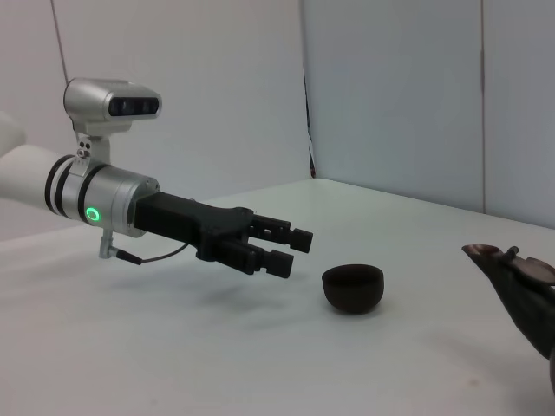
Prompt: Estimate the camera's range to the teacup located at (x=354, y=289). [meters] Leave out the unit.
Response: 0.420

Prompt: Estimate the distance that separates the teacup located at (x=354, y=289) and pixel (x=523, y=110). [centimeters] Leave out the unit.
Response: 33.3

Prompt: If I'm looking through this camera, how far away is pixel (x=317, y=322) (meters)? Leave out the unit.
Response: 0.428

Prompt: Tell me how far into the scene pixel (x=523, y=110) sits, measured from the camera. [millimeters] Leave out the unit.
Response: 602

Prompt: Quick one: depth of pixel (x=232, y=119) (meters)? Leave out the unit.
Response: 0.897

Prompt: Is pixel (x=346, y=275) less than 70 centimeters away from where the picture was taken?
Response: yes

